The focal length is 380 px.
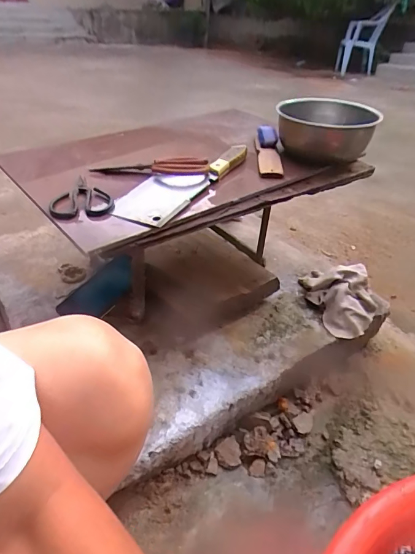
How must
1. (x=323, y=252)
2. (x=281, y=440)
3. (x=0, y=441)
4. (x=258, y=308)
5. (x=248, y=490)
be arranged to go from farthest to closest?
(x=323, y=252) → (x=258, y=308) → (x=281, y=440) → (x=248, y=490) → (x=0, y=441)

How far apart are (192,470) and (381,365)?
1.695 feet

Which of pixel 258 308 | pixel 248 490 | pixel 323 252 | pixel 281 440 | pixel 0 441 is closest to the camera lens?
pixel 0 441

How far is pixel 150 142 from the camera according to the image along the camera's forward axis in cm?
76.8

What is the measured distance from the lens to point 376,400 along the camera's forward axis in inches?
30.93

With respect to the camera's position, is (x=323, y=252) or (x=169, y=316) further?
(x=323, y=252)

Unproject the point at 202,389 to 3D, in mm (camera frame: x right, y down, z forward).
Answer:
(-9, 183, 625)

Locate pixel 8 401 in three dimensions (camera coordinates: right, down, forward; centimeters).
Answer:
(-10.1, 6.3, 19.4)

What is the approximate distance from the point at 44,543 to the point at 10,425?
64 mm

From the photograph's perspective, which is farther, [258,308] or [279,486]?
[258,308]

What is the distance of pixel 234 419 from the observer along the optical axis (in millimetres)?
665

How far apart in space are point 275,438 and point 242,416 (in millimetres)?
74

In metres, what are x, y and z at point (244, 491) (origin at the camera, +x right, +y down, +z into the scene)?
(0.059, 0.339, 0.605)

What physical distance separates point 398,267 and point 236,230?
1.913 feet

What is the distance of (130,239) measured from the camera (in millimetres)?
487

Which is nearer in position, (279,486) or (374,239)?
(279,486)

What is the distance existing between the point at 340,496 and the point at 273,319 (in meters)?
0.326

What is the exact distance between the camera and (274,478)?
63.1cm

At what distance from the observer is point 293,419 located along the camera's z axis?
70.1cm

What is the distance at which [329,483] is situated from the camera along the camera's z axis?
64.9cm

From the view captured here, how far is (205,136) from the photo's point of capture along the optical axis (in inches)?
31.02

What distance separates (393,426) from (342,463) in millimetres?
155

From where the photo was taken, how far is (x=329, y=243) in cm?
137.1
